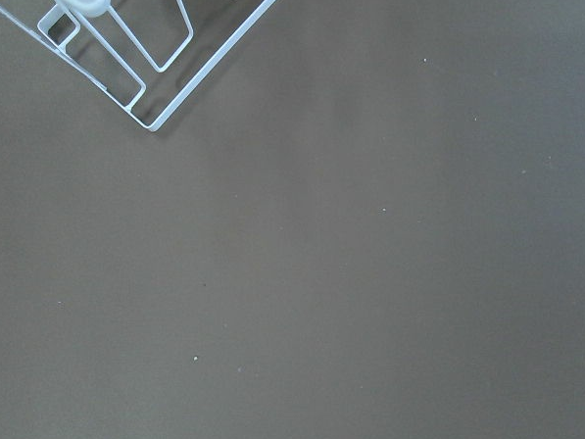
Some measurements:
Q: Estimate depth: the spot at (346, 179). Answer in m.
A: The range from the camera to the spot at (346, 179) is 0.38 m.
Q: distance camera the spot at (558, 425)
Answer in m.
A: The range from the camera to the spot at (558, 425) is 0.38 m.
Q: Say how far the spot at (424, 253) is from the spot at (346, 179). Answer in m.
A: The real-world distance between the spot at (424, 253) and the spot at (346, 179) is approximately 0.09 m.
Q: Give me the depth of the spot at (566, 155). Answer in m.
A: The range from the camera to the spot at (566, 155) is 0.38 m.
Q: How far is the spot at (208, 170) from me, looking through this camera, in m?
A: The spot at (208, 170) sits 0.39 m from the camera.
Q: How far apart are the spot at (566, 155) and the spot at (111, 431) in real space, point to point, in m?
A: The 3D distance between the spot at (566, 155) and the spot at (111, 431) comes to 0.45 m.
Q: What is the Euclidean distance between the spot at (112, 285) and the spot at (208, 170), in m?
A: The actual distance between the spot at (112, 285) and the spot at (208, 170) is close to 0.13 m.
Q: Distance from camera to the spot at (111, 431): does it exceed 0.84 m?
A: No
